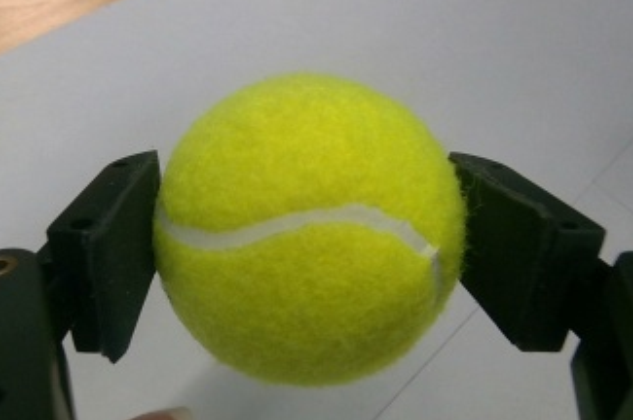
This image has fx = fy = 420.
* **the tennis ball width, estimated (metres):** 0.068
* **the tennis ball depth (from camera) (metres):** 0.080
